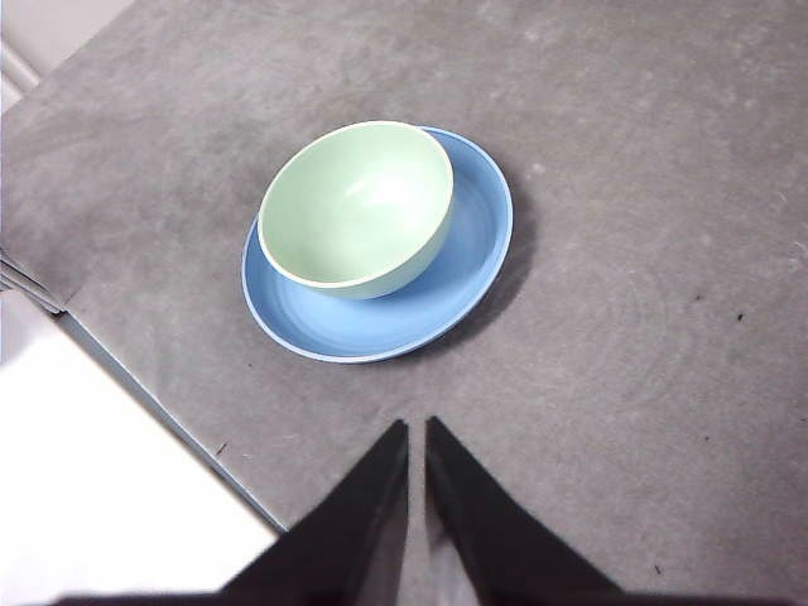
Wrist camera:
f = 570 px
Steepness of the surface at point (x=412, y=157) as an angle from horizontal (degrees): 67
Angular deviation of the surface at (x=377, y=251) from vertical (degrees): 87
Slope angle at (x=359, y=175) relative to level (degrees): 58
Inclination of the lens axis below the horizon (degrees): 57
